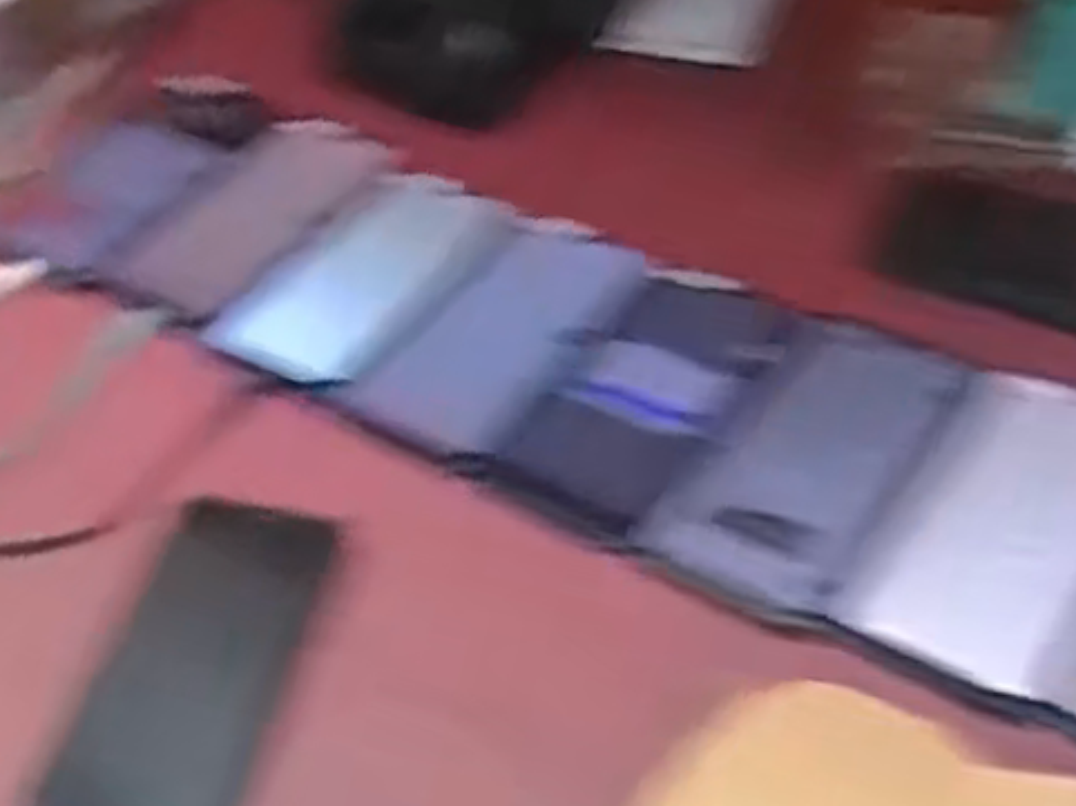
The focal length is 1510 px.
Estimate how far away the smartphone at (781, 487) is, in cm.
61.7
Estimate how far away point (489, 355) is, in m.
0.69
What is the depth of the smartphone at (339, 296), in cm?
72.5
